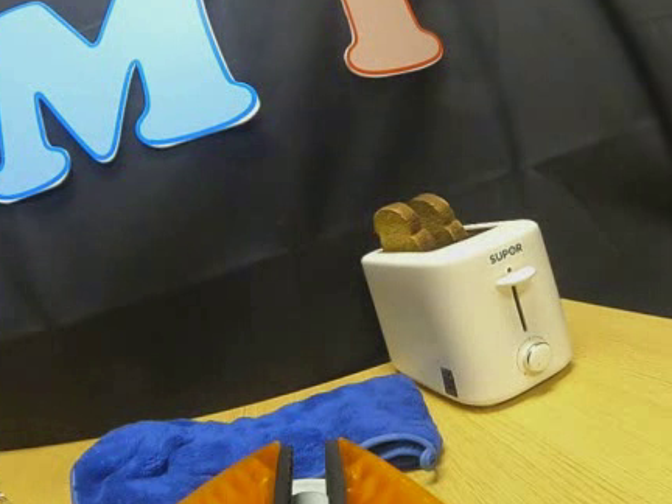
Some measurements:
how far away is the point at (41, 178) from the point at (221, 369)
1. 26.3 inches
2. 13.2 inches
2
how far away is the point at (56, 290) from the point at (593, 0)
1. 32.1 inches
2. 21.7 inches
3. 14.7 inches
1
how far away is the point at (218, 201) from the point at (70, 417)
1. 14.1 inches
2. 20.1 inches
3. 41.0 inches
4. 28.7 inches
1
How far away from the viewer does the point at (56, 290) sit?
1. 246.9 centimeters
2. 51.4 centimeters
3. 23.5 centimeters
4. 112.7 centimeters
2
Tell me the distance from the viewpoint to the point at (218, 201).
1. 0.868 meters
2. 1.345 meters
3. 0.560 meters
3
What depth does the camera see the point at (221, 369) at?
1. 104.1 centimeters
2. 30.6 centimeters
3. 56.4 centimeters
3
